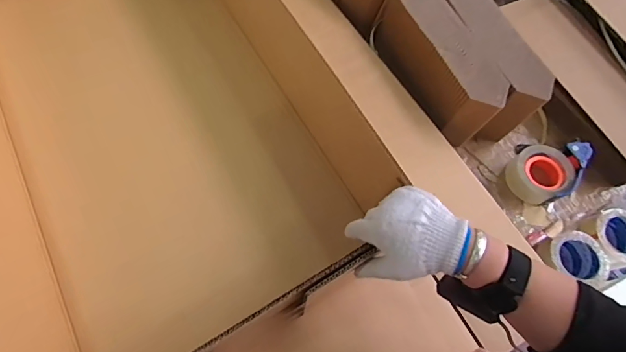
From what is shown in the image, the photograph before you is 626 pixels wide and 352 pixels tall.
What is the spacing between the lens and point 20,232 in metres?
0.609

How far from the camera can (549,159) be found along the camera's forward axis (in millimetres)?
857

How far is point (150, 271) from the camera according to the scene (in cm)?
62.6

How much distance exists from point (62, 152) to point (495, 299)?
684 millimetres

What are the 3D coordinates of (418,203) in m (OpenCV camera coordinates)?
(0.121, 0.031, 0.474)

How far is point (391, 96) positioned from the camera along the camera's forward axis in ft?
2.617

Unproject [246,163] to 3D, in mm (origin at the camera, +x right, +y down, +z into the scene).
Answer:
(-120, -24, 707)

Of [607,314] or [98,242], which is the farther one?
[98,242]

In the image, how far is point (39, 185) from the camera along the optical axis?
0.640 m

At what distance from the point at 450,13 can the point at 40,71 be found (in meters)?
0.807

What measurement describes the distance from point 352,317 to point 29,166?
0.589 meters

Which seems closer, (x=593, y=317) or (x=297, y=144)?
(x=593, y=317)

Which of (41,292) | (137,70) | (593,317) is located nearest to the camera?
(593,317)

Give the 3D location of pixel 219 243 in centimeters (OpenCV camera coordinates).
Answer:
(-15.6, 11.1, 66.1)

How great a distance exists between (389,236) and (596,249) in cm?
64.1

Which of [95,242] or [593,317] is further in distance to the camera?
[95,242]

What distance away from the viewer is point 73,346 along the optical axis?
0.572m

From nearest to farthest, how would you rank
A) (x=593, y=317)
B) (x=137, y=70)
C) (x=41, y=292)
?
(x=593, y=317) → (x=41, y=292) → (x=137, y=70)

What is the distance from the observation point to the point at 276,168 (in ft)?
2.318

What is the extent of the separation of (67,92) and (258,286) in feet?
1.628

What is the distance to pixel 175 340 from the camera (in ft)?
1.996

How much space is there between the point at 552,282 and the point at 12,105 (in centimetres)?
86.3

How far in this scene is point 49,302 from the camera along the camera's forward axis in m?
0.588
